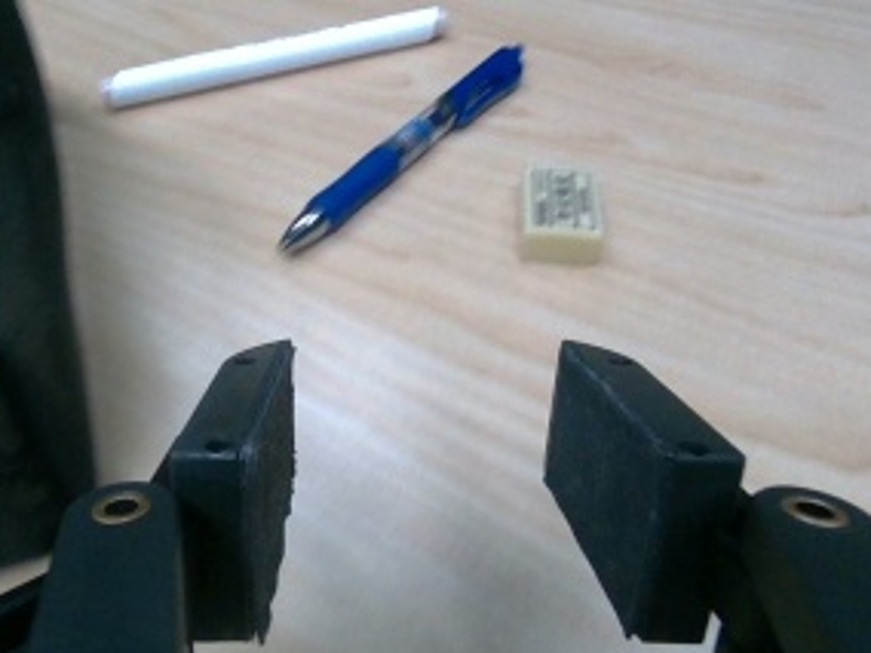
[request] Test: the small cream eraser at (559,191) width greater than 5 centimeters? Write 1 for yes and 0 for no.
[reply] 0
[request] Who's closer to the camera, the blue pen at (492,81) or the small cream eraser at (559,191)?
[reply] The small cream eraser.
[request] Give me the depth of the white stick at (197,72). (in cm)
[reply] 25.9 centimeters.
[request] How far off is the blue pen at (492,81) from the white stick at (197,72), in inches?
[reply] 4.5 inches.
